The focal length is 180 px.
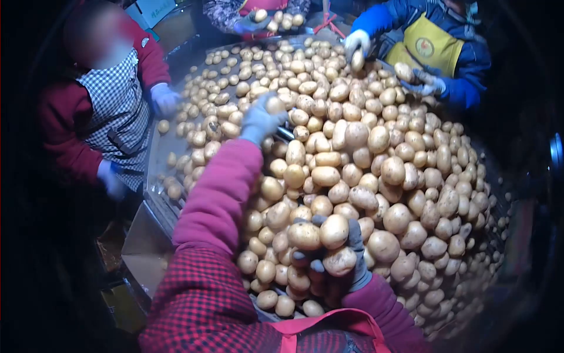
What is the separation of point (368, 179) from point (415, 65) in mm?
593

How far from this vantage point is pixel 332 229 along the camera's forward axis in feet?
0.855

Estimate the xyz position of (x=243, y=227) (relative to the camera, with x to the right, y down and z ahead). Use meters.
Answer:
(-0.101, 0.106, 0.390)

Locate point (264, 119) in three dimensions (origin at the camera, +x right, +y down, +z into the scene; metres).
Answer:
(-0.051, -0.131, 0.378)

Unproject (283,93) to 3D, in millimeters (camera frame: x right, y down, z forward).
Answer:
(-11, -256, 493)

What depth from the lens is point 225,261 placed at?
21.1 cm

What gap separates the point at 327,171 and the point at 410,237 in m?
0.233

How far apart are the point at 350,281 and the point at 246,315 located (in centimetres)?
21.0

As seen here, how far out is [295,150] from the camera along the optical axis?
43.1cm

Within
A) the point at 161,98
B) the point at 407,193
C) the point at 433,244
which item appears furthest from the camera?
the point at 161,98

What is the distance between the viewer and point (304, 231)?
0.940ft

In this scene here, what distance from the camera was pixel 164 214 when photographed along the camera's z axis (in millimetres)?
444

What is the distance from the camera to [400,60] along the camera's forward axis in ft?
1.787

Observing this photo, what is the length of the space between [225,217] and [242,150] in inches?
4.87

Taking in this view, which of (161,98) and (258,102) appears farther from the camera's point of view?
(161,98)

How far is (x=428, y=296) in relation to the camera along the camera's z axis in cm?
27.2

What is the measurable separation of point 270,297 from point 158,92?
2.522ft

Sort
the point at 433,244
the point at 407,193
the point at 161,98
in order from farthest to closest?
the point at 161,98 → the point at 407,193 → the point at 433,244

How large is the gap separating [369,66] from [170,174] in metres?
0.821

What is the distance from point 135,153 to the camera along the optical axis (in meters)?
0.585

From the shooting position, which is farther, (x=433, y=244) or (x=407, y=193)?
(x=407, y=193)

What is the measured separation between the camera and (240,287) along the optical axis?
0.620 ft

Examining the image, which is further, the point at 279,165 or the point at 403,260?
the point at 279,165
